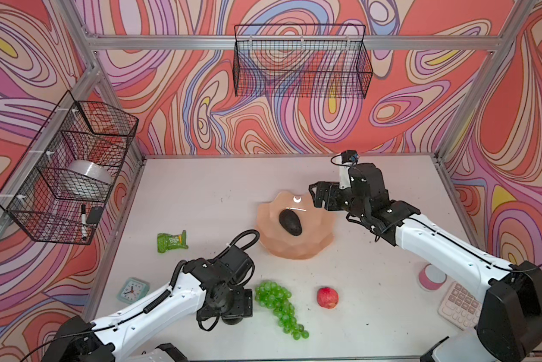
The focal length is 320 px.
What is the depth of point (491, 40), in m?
0.923
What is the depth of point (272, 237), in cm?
100.4
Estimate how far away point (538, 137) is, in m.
0.810
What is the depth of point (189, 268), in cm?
59.0
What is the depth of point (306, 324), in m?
0.841
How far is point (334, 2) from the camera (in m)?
0.872
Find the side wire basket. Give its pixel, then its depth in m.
(62, 185), 0.726 m
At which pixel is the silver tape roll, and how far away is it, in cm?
(80, 179), 70.8 cm
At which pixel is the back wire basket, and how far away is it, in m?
(321, 61), 1.000 m
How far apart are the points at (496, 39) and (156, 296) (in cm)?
111.4
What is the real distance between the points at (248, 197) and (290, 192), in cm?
15.2
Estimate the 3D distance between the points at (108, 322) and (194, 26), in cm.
79.6
